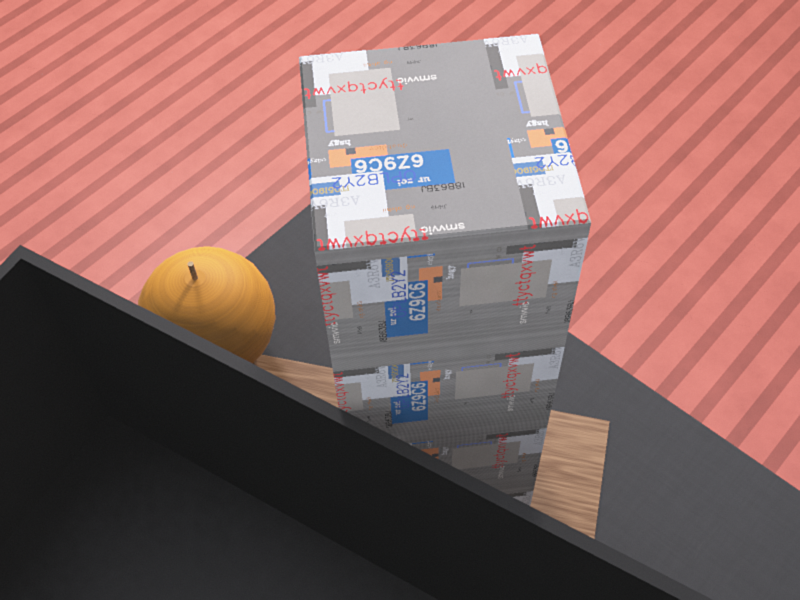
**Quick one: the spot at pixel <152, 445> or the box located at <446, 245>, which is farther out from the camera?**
the spot at pixel <152, 445>

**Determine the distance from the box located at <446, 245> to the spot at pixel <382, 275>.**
1.9 centimeters

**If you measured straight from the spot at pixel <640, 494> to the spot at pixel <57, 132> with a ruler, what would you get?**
138.3 centimeters

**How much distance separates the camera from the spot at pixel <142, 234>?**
147.9 centimeters

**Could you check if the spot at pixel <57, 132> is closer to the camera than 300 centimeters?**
yes

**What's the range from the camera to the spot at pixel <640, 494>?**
42.4 centimeters

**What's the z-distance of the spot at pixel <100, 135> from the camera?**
159.3 centimeters

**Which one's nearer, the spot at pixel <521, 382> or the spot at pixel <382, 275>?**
the spot at pixel <382, 275>

